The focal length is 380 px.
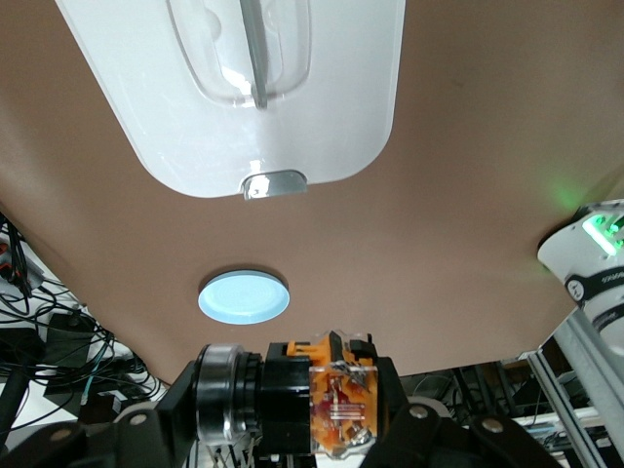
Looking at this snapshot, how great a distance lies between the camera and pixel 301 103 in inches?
12.49

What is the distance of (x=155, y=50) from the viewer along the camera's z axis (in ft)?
0.90

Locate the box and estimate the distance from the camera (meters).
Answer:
(245,127), 0.327 meters

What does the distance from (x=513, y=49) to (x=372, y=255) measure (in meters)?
0.41

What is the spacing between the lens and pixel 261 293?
0.78m

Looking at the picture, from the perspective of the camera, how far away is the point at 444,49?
0.45 metres

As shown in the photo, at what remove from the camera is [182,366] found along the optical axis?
39.39 inches

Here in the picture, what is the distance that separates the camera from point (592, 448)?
110.1 centimetres

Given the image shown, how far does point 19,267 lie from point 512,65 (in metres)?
0.78

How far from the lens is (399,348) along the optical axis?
1.08 meters

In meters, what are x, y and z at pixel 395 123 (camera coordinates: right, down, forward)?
(0.112, -0.155, 0.520)

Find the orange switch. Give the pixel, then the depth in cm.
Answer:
(336, 405), 13.2 cm

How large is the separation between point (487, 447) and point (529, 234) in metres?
0.76

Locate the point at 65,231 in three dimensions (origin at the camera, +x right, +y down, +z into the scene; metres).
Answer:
(-0.396, -0.006, 0.596)

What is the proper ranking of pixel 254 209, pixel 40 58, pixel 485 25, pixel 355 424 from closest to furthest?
pixel 355 424
pixel 40 58
pixel 485 25
pixel 254 209

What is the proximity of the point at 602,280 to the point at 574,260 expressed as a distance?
5.7 cm

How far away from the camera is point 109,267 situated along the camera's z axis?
673 millimetres

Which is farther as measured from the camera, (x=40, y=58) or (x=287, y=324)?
(x=287, y=324)

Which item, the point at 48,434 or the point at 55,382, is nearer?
the point at 48,434
